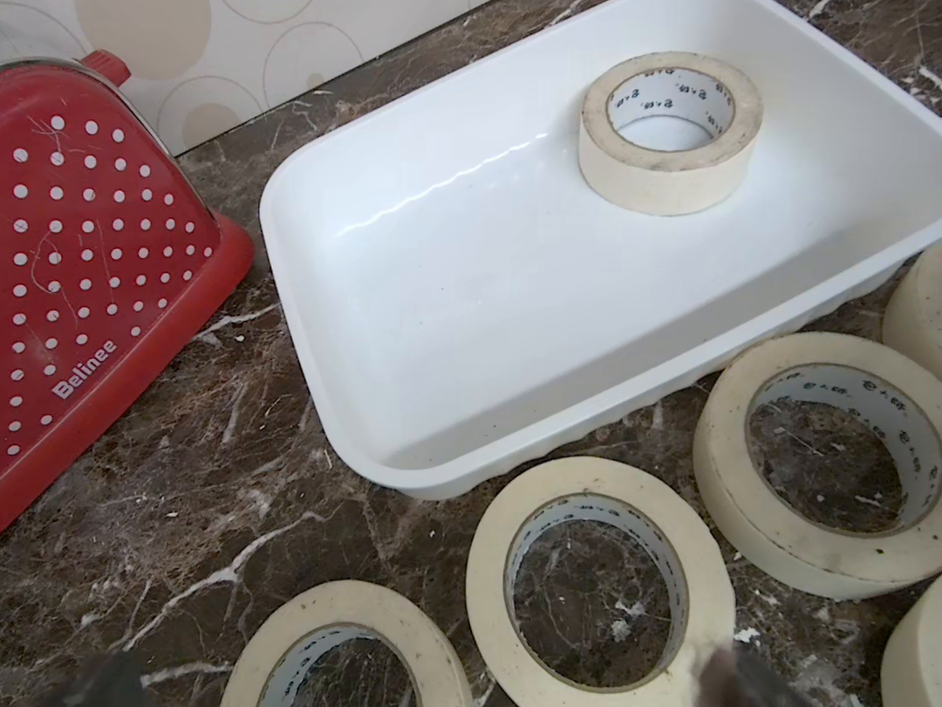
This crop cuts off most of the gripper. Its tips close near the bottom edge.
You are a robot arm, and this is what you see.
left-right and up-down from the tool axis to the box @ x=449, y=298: right 0.8 in, down 2.5 in
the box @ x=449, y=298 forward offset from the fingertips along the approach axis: 12.1 in
